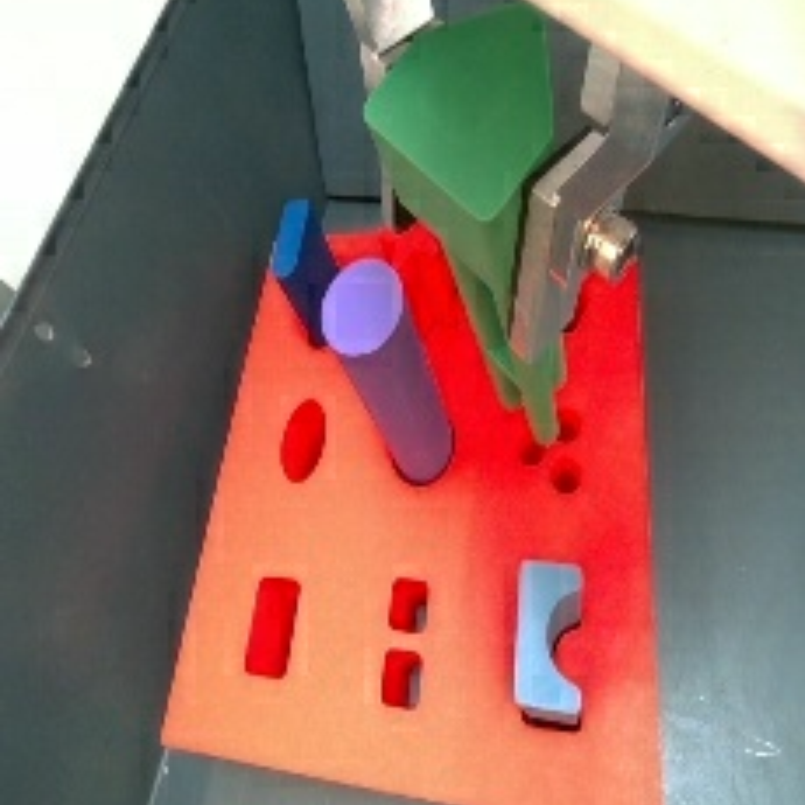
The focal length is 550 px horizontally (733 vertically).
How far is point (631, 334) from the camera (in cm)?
28.9
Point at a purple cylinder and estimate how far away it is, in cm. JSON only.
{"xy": [369, 323], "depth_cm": 20.4}
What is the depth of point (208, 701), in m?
0.266
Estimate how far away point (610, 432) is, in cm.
27.2
